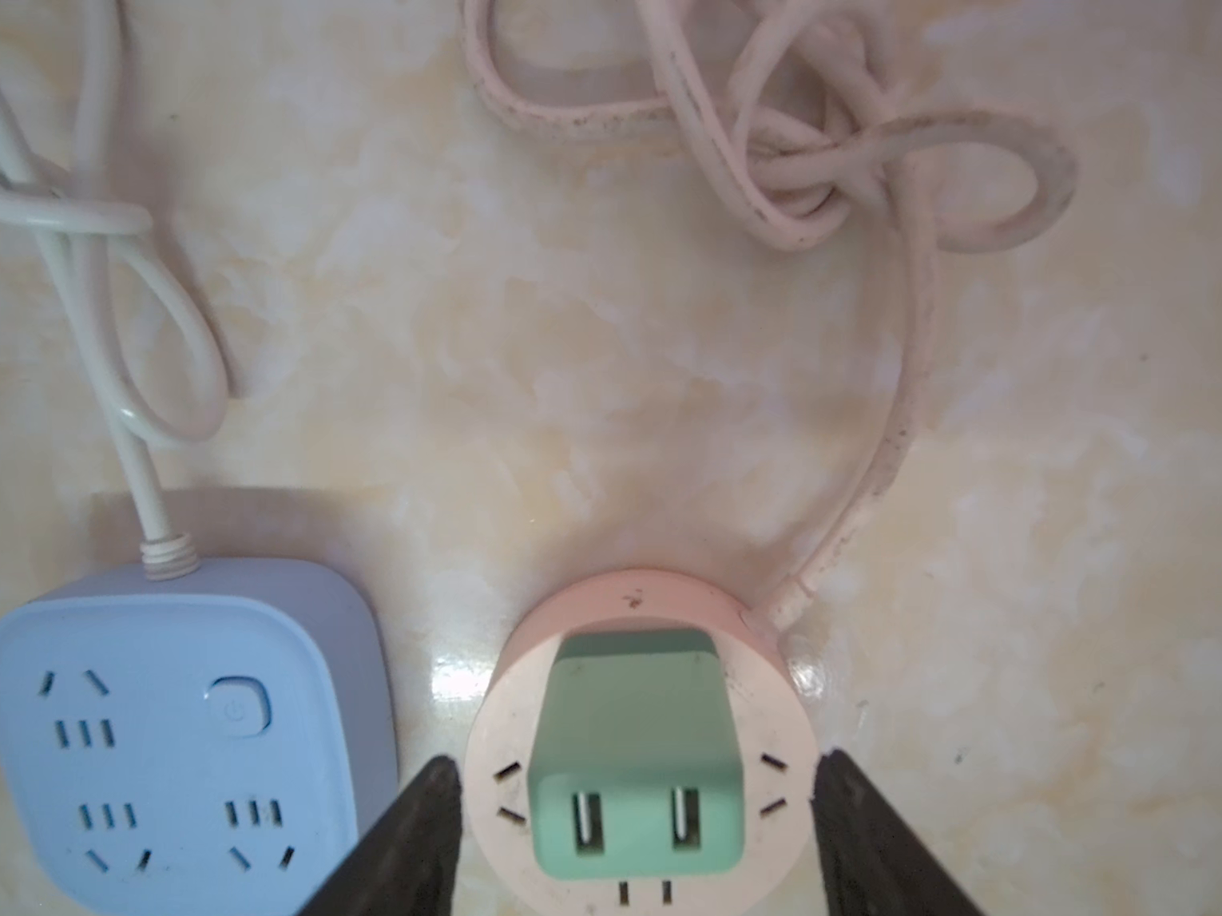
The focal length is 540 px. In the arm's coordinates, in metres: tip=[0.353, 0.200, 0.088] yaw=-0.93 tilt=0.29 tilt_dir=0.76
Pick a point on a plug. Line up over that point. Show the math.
Plug: pixel (636, 797)
Where the gripper would land: (629, 777)
Gap right in the image ≈ 0.001 m
Gap up in the image ≈ -0.004 m
Image right, in the arm's axes = (cos(yaw), sin(yaw)) = (cos(-0.93), sin(-0.93)) = (0.598, -0.802)
Image up, in the arm's axes = (-sin(yaw), cos(yaw)) = (0.802, 0.598)
Move = gap right * image right + gap up * image up = 0.001 * (0.598, -0.802) + (-0.004) * (0.802, 0.598) = (-0.003, -0.003) m
New position = tip + move = (0.353, 0.200) + (-0.003, -0.003) = (0.350, 0.197) m
Length of the move = sqrt((-0.003)^2 + (-0.003)^2) = 0.004 m
Lined up before moving (within 0.02 m)? 0.004 < 0.02, so yes
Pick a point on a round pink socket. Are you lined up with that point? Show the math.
Round pink socket: pixel (773, 712)
Where the gripper would land: (629, 777)
Gap right in the image ≈ 0.037 m
Gap up in the image ≈ -0.018 m (measured parallel to the ground, though from here the point appears above the landing spot)
Image right, in the arm's axes = (cos(yaw), sin(yaw)) = (cos(-0.93), sin(-0.93)) = (0.598, -0.802)
Image up, in the arm's axes = (-sin(yaw), cos(yaw)) = (0.802, 0.598)
Move = gap right * image right + gap up * image up = 0.037 * (0.598, -0.802) + (-0.018) * (0.802, 0.598) = (0.008, -0.040) m
New position = tip + move = (0.353, 0.200) + (0.008, -0.040) = (0.361, 0.160) m
Length of the move = sqrt(0.008^2 + (-0.040)^2) = 0.041 m
Lined up (within 0.02 m)? 0.041 >= 0.02, so no
